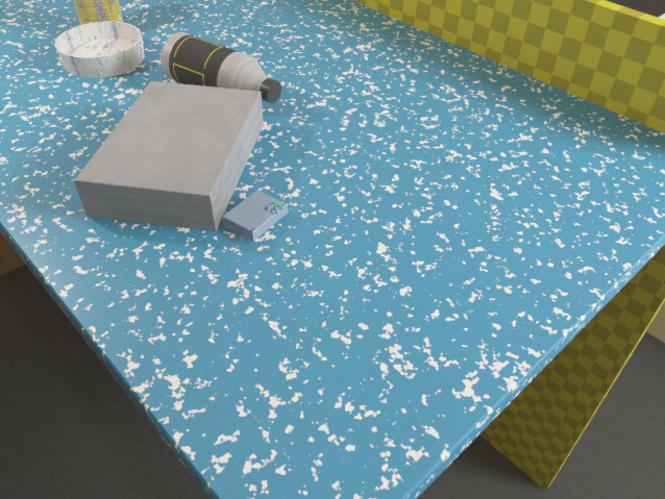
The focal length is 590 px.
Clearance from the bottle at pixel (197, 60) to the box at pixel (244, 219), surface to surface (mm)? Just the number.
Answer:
165
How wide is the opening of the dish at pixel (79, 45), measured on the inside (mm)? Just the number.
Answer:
119
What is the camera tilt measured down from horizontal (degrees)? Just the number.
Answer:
44
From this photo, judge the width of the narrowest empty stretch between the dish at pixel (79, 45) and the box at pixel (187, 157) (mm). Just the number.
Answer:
131
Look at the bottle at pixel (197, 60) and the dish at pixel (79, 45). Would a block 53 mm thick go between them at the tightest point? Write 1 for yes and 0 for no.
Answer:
1
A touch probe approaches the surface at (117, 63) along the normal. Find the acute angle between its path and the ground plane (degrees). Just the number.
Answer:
5
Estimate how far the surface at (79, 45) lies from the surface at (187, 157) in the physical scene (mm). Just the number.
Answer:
428
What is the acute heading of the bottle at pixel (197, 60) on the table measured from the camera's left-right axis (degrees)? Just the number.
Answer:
34
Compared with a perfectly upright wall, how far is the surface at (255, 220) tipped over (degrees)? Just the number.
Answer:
89
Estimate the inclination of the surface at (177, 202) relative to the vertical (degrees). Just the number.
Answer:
0
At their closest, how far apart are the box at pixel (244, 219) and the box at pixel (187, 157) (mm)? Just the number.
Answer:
4
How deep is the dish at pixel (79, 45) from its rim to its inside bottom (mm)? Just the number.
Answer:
26
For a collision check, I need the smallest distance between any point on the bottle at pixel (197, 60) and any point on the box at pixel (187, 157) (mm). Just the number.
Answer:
14
